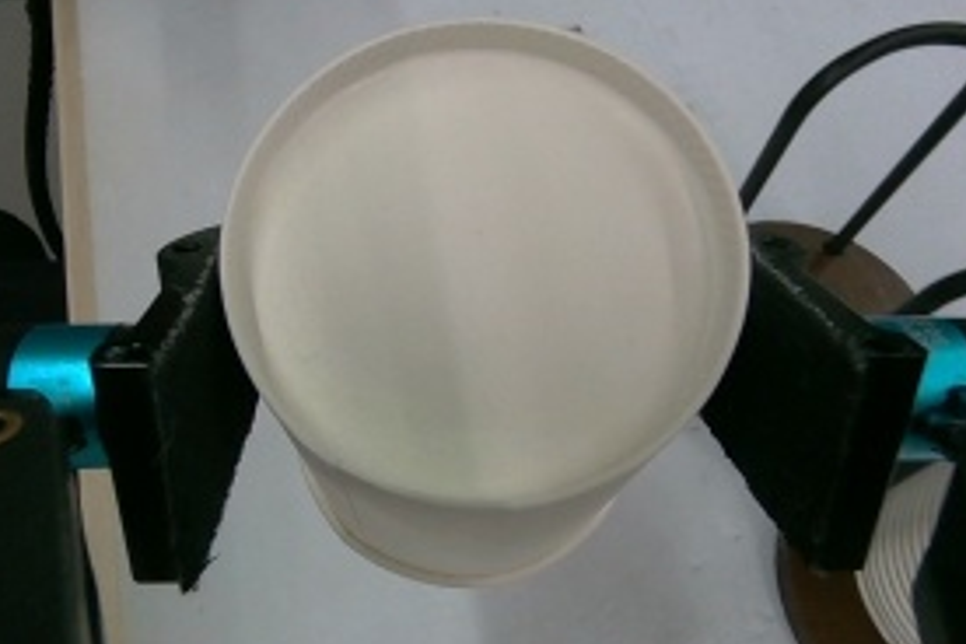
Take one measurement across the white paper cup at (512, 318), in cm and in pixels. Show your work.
Physical size ≈ 6.3 cm
Endpoints: (370, 48), (608, 500)
Size in the image = sqrt((608 - 370)^2 + (500 - 48)^2) = 511 px
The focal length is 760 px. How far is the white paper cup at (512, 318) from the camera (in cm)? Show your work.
Distance = focal length * physical size / size in the image = 760 * 6.3 / 511 = 9.4 cm
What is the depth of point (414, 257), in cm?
9.4
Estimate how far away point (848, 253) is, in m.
0.320
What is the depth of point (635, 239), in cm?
9.3
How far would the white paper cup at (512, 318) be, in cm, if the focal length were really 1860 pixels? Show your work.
Distance = focal length * physical size / size in the image = 1860 * 6.3 / 511 = 22.9 cm
